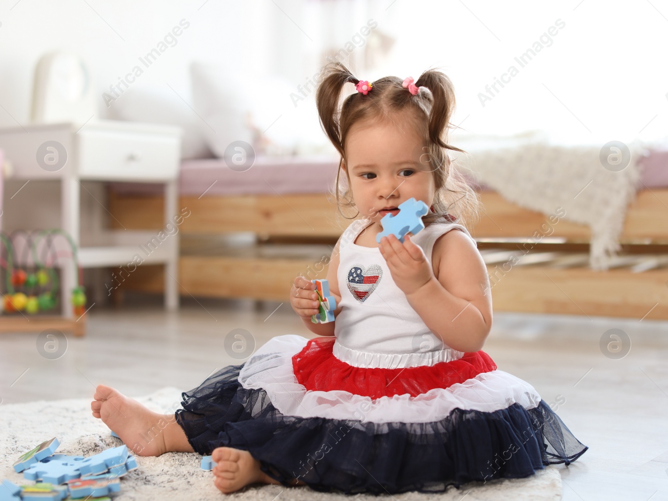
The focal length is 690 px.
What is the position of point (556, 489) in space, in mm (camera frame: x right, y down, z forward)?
(252, 271, 777)

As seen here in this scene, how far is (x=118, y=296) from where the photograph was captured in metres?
2.61

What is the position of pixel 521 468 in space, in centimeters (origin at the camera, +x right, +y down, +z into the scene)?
(22, 26, 80)

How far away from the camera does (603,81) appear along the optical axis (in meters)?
2.79

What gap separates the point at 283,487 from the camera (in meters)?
0.78

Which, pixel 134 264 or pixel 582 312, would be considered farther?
pixel 134 264

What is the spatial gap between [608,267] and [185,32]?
80.6 inches

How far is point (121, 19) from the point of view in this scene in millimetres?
2633

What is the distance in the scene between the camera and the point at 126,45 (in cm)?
268

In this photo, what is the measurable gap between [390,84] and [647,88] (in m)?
2.19

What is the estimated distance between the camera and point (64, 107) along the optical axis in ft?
7.52

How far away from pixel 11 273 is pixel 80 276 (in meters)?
0.66

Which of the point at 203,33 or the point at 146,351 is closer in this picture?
the point at 146,351

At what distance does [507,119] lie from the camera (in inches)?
118

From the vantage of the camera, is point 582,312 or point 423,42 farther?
point 423,42

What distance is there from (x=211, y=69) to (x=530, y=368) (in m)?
1.64

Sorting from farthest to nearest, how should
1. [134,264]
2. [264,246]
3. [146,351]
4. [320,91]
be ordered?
[264,246], [134,264], [146,351], [320,91]

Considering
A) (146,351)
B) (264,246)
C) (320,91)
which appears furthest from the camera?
(264,246)

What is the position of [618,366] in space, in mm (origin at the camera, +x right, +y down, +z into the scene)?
(630, 255, 1515)

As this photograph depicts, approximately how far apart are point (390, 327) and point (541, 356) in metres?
0.88

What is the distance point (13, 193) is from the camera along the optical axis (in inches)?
93.0

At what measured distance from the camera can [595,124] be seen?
280cm

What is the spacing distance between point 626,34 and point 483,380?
2353 millimetres
